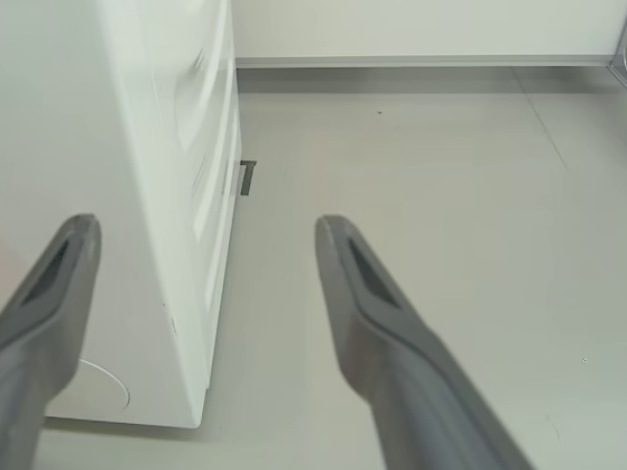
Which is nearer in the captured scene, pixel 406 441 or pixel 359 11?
pixel 406 441

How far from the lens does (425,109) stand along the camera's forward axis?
93.6 cm

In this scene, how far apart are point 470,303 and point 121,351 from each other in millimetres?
391

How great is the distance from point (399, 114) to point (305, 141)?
16.5cm

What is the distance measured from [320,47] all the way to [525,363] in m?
0.531

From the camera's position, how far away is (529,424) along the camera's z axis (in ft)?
1.774

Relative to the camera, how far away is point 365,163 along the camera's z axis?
2.713 ft

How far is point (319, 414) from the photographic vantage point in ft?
1.739

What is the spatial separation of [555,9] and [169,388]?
0.743 metres

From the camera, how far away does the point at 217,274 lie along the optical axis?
0.575 metres

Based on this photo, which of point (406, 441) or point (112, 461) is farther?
point (112, 461)

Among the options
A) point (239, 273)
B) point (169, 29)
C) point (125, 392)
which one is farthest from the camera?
point (239, 273)

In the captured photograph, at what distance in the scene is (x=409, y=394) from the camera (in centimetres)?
8.1

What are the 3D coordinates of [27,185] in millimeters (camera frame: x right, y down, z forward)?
(-161, -29, 288)

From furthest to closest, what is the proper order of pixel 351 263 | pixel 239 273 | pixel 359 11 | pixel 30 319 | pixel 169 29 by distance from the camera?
pixel 359 11 → pixel 239 273 → pixel 169 29 → pixel 351 263 → pixel 30 319

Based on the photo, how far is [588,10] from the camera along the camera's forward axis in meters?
0.846

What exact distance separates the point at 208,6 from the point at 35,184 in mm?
290

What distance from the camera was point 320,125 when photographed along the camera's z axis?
897 millimetres

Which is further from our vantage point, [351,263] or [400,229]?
[400,229]

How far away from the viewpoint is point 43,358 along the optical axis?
74 millimetres

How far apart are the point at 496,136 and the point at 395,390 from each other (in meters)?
0.855

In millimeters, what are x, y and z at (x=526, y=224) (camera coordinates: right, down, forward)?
(250, -14, 742)

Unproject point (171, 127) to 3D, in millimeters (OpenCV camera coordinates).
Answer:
(-94, -73, 357)
